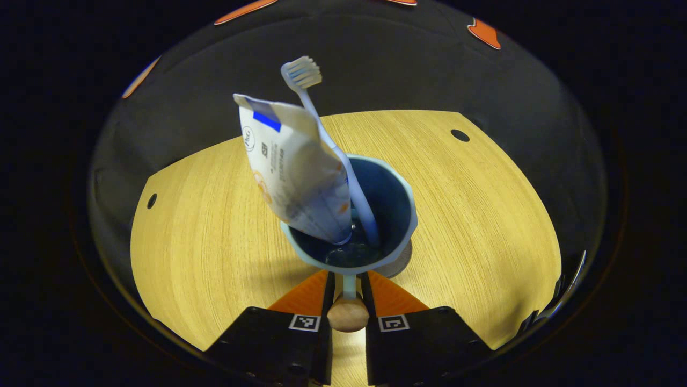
Q1. Which is more close to camera, the cup at (408, 215) or pixel (200, 207)?
A1. the cup at (408, 215)

Q2. Is the distance from the camera to the toothbrush at (359, 199) greater than the distance to the light wooden desk at (214, 226)? Reply YES or NO.
A2. NO

Q3. Need the farther of pixel (216, 158) and pixel (448, 268) from the camera.
A3. pixel (216, 158)

Q4. Next: pixel (475, 143) or pixel (225, 245), which is closer to the camera?
A4. pixel (225, 245)

Q5. Can you tell if pixel (454, 158) is closer to the camera than pixel (469, 231)? Reply YES or NO.
A5. NO

Q6. I need the actual distance from pixel (216, 158) to the cup at (408, 215), not the on-screen one.
A6. 0.421 meters

